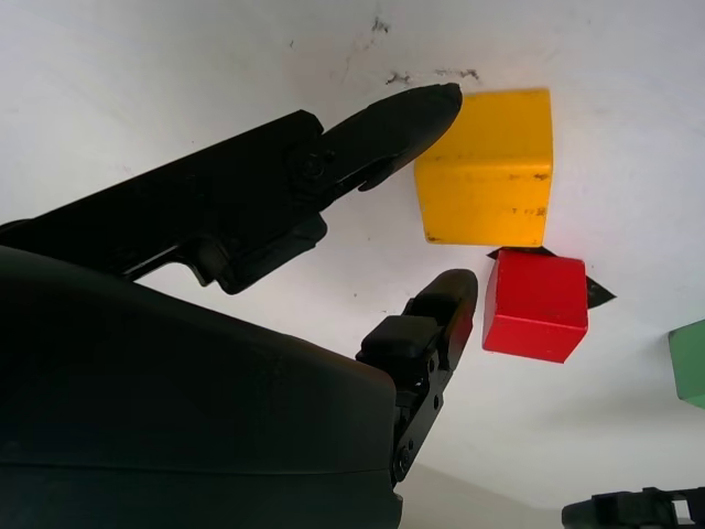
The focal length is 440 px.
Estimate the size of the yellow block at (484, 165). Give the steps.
Physical span ≈ 6.2 cm
Endpoints: (484, 94), (484, 245)
Span in the image = 245 − 94 = 151 px
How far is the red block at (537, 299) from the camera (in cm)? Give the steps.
Physical span ≈ 6.0 cm
Endpoints: (530, 356), (544, 255)
Span in the image = √((544 − 530)² + (356 − 255)²) = 102 px
Distance = focal length × physical span / span in the image = 440 × 6.0 / 102 = 25.9 cm
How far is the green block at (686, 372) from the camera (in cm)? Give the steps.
Physical span ≈ 4.7 cm
Endpoints: (686, 326), (686, 401)
Span in the image = 401 − 326 = 75 px
Distance = focal length × physical span / span in the image = 440 × 4.7 / 75 = 27.6 cm
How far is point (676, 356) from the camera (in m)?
0.28
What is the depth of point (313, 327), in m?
0.42
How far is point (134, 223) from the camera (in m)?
0.07
